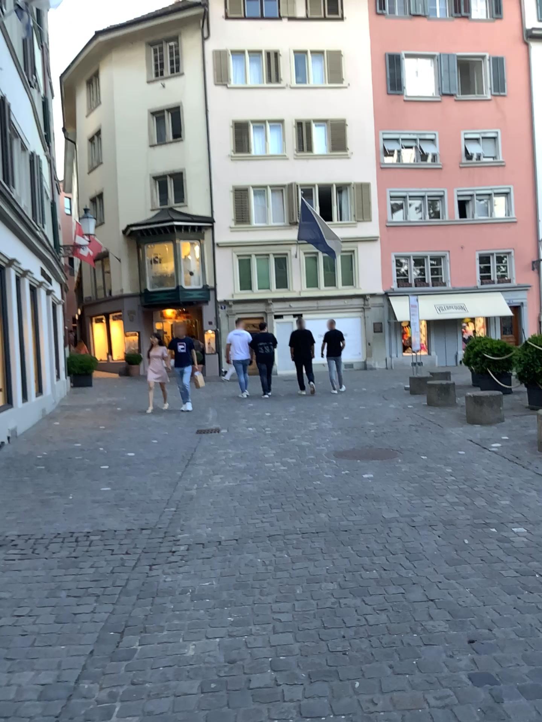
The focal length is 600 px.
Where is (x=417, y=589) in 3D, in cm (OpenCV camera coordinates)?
(73, 116, 296)

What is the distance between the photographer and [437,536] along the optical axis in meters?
3.71

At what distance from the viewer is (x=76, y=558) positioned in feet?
12.1

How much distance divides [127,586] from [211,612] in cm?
61

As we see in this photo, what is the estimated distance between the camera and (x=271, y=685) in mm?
2242

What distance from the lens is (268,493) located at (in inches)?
193

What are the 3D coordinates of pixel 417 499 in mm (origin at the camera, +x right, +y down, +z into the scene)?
(1101, 1088, 4480)

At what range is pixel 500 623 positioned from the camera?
259 centimetres

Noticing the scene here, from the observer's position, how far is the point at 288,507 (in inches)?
177

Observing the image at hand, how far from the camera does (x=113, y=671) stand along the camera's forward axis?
2424 mm

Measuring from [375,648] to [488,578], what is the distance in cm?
93

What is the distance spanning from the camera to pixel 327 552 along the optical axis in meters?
3.54

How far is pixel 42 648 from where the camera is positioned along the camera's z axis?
262cm

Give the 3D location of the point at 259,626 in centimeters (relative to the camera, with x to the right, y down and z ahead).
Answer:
(-5, 122, 269)
